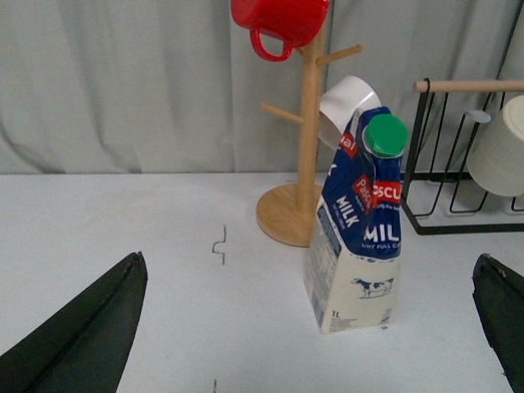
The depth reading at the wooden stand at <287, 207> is 21 in.
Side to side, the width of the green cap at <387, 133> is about 1 in.
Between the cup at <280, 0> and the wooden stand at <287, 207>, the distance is 10 in.
